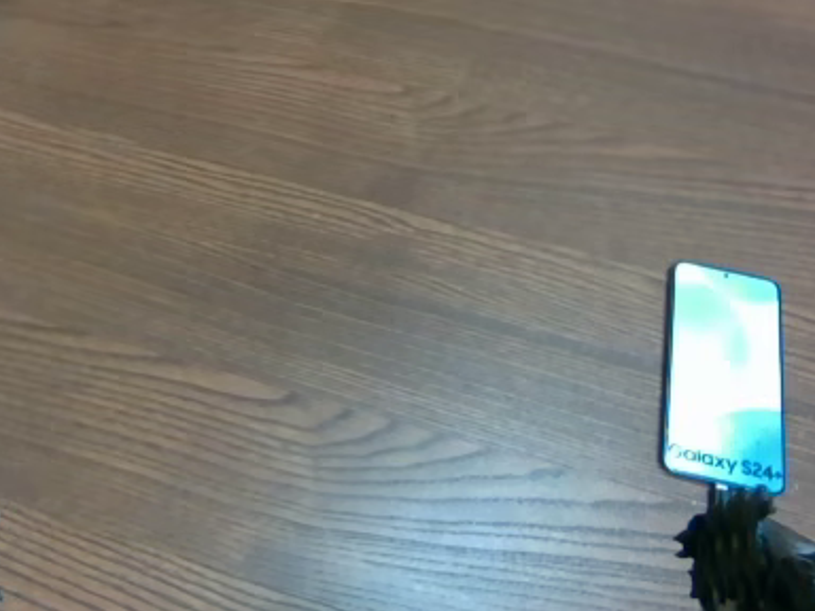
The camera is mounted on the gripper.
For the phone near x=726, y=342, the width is 0.078 meters.
